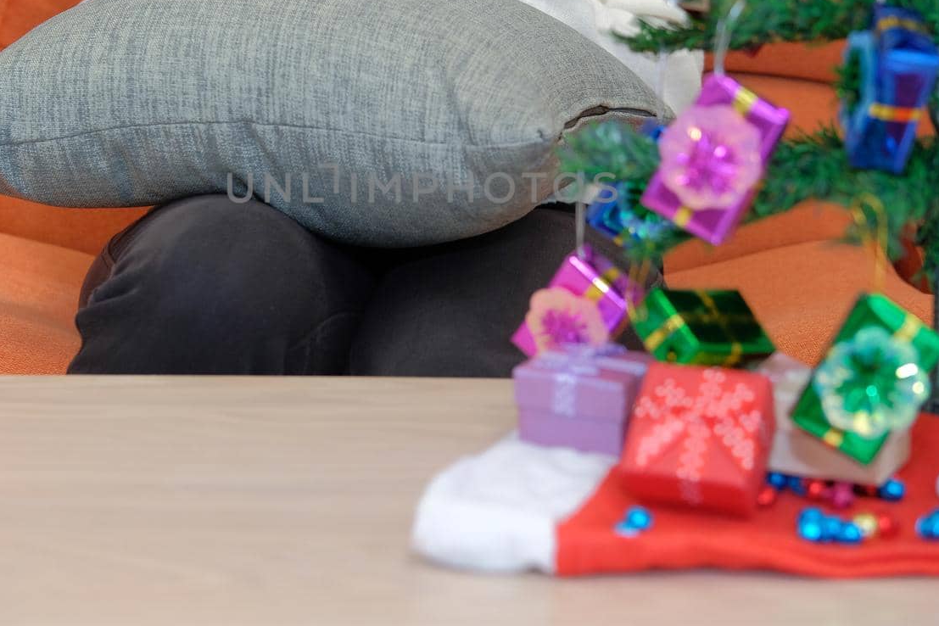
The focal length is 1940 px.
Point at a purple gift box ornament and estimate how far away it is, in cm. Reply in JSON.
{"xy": [715, 159], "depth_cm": 66.5}
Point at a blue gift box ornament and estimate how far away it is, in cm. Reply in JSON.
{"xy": [889, 88], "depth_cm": 64.3}
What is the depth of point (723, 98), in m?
0.67
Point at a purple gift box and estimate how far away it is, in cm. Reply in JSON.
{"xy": [767, 140], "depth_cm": 66.6}
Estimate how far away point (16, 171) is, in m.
1.05
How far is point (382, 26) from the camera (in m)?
0.98
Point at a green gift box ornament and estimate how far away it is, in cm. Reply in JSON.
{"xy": [870, 378], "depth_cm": 64.5}
